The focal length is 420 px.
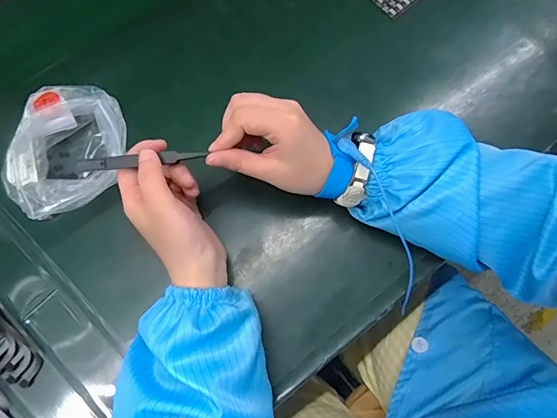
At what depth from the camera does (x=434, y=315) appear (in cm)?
55.2

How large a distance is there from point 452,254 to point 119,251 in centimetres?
29.8

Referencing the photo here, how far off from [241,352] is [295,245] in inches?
4.40

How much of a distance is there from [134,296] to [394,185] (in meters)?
0.247

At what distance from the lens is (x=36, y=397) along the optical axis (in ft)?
1.141

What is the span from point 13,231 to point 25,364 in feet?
0.389

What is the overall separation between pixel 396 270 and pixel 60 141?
33.9 cm

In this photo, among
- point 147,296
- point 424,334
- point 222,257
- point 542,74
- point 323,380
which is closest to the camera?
point 222,257

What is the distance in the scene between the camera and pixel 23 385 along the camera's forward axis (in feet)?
1.145

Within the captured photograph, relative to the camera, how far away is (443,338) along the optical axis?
1.732 feet

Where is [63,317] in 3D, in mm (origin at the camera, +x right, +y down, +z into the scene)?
(-189, 95, 373)

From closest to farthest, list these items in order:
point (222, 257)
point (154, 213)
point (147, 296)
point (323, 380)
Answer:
1. point (154, 213)
2. point (222, 257)
3. point (147, 296)
4. point (323, 380)

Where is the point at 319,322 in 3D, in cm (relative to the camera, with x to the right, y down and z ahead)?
(3.6, 9.9, 36.9)

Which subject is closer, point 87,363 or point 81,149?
point 87,363

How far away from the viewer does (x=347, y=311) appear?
0.370 metres

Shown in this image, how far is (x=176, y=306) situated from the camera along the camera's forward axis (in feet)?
1.007

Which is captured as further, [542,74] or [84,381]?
[542,74]

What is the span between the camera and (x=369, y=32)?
44.0 cm

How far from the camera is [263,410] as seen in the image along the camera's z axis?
31.4 cm

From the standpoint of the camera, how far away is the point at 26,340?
13.98 inches

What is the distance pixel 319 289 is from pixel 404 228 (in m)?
0.092

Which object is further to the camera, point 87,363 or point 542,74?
point 542,74

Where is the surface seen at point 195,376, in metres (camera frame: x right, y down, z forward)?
(-0.056, 0.113, 0.287)
